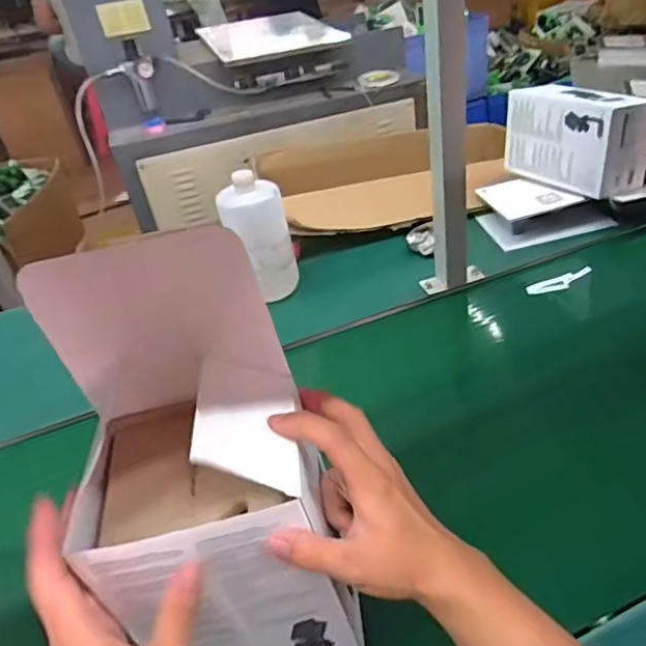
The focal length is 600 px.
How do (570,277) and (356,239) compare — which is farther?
(356,239)

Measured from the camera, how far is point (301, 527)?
396mm

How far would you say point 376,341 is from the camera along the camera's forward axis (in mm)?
1151

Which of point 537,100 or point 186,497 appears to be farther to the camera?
point 537,100

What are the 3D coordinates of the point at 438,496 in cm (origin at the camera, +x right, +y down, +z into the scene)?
(22.8, 33.9, 117.7)

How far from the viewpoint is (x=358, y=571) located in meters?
0.389

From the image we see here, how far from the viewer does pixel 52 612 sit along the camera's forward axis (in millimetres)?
369

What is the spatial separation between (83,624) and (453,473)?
2.936ft

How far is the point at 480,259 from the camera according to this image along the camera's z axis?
3.387ft

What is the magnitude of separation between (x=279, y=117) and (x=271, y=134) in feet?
0.212

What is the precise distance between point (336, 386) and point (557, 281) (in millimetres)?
460

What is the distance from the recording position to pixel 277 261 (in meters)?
0.933

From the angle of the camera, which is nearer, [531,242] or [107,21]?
[531,242]

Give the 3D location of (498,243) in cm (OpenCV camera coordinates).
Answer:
(30.7, -14.0, 102.1)

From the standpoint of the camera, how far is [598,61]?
229.3 cm

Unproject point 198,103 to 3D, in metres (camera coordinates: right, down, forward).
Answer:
(-0.385, -0.691, 1.918)

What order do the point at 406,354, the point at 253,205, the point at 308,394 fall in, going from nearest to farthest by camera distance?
the point at 308,394, the point at 253,205, the point at 406,354

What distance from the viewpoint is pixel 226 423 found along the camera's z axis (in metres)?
0.405

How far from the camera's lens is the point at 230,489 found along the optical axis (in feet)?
1.355

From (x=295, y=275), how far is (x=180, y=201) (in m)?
1.125

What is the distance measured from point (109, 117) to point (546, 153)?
159.1cm

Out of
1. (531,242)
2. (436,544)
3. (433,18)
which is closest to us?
(436,544)

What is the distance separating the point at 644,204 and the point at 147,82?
4.864 feet
